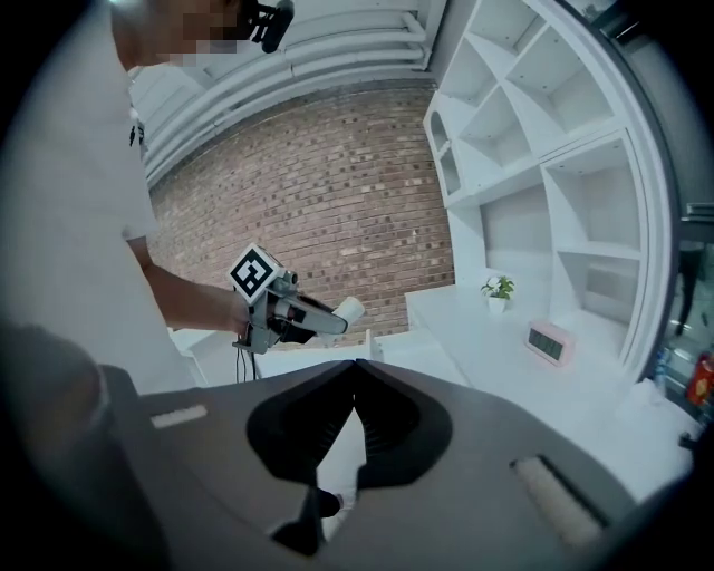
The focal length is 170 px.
100 cm: is the spot at pixel (353,283) farther than that from the camera? Answer: yep
What is the distance between the camera and the cylinder at (348,310)? Answer: 26.1 cm
Let me know the depth of the spot at pixel (402,319). Answer: 123.4 cm
Determine whether the spot at pixel (288,233) or the spot at pixel (370,345) is closer to the camera. Answer: the spot at pixel (370,345)
Is the gap between the camera and the spot at pixel (353,330) smaller than 300 cm? Answer: yep
Guess how far the spot at pixel (325,235) is from the lens. Answer: 116.6 cm
Can you measure the spot at pixel (288,233) to the cylinder at (348,310)? Answer: 111.8 cm
Depth estimate for the spot at pixel (412,313), please. Answer: 94.0 cm
